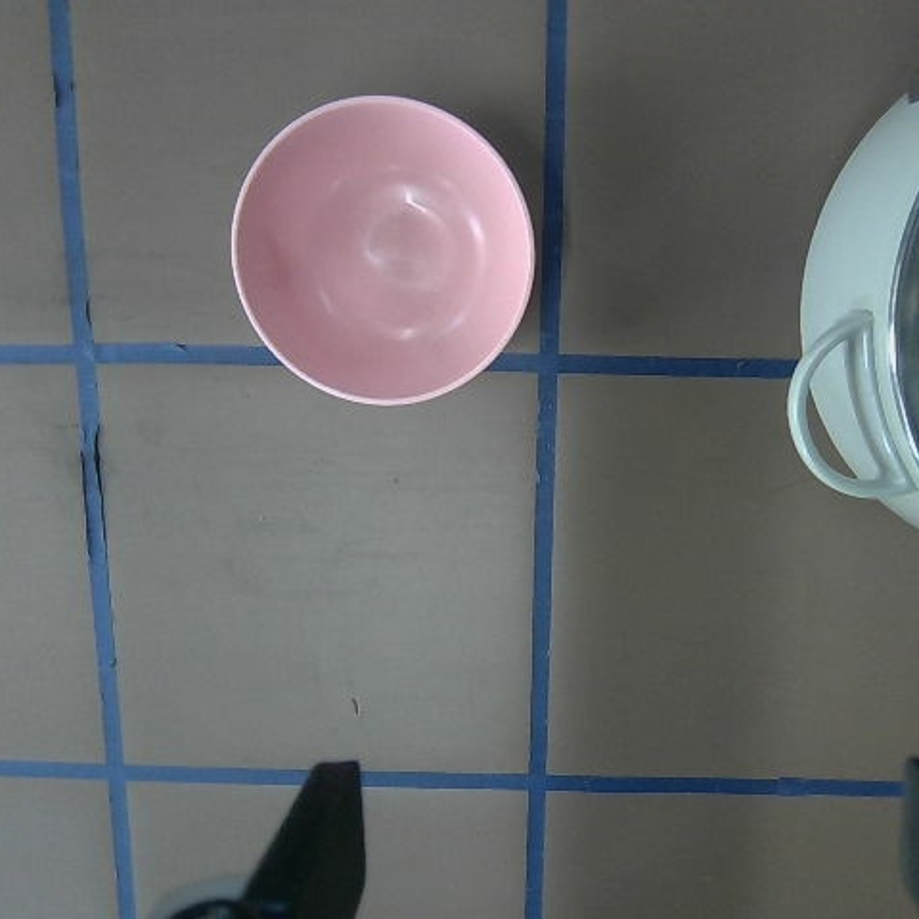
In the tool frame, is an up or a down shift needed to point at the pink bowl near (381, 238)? up
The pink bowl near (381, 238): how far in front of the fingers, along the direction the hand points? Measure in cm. 29.3 cm
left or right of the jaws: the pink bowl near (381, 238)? left
